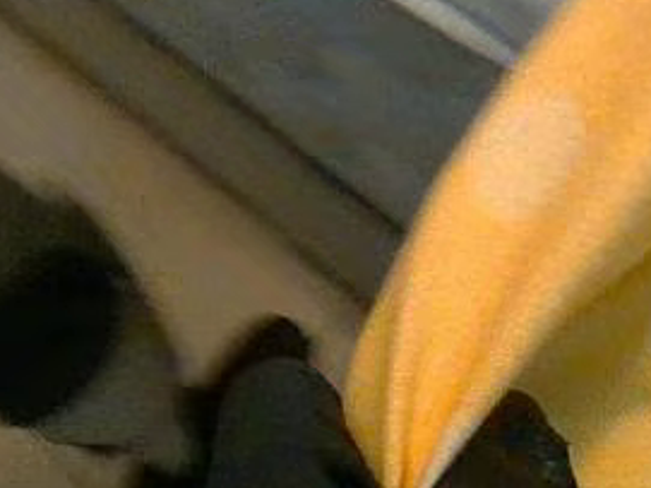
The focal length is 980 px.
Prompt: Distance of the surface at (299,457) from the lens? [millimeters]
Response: ~70 millimeters.

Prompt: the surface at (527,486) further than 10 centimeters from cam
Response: No.

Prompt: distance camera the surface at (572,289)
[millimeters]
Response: ~72 millimeters.

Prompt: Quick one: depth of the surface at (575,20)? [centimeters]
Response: ~7.3 centimeters.

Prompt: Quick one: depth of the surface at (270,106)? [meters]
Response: ~0.481 meters.

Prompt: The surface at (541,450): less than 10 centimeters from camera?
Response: Yes.

